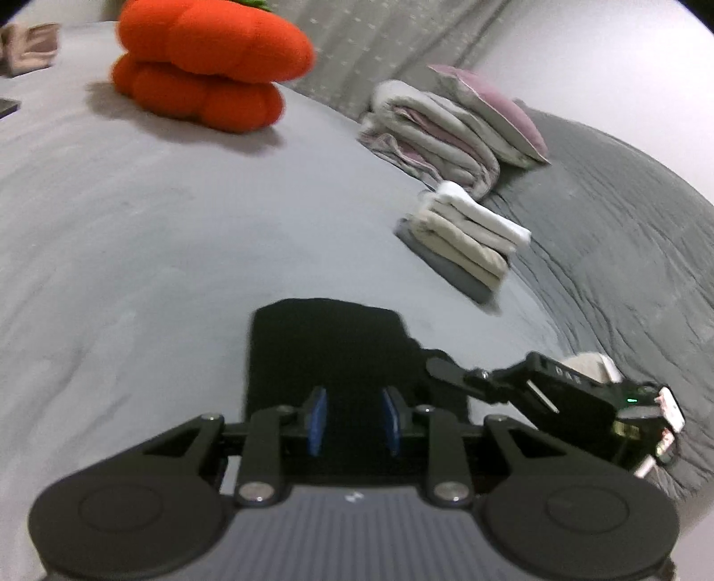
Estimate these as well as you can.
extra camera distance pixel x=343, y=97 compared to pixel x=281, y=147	1405 millimetres
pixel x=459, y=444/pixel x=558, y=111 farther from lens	pixel x=558, y=111
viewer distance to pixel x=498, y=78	1540 millimetres
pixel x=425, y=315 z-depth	387 millimetres
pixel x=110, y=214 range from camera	212 millimetres
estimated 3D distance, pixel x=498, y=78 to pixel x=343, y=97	1042 millimetres
